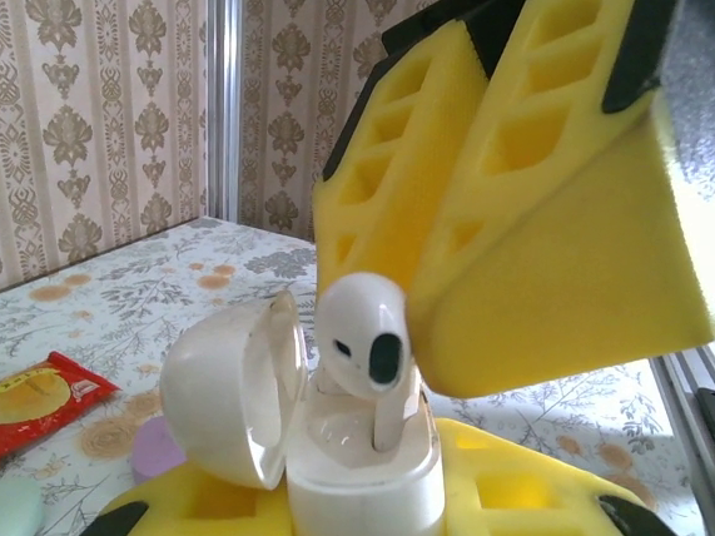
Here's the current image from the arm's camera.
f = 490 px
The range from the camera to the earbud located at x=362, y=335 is 6 centimetres.
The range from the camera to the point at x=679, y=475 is 40 centimetres.
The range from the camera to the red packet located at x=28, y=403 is 37 centimetres.
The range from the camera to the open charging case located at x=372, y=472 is 6 centimetres.
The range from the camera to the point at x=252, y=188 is 89 centimetres.
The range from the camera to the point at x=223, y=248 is 74 centimetres.
